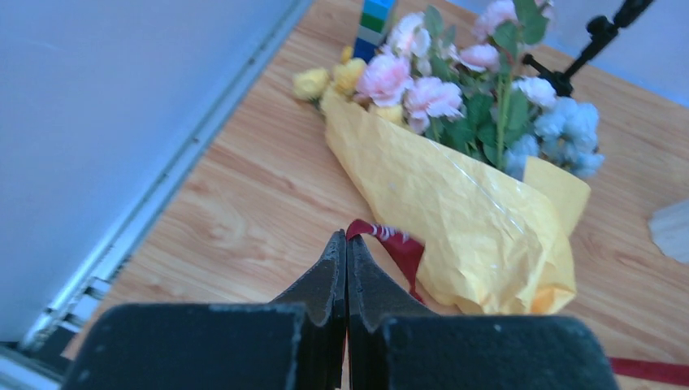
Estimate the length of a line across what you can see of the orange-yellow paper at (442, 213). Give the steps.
Real span ≈ 13.8 cm
Opposite edges: (420, 282), (462, 154)
Apparent span = √((462 - 420)² + (282 - 154)²) = 135 px
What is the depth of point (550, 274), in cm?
31.6
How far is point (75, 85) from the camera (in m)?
0.30
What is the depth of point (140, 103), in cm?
37.7
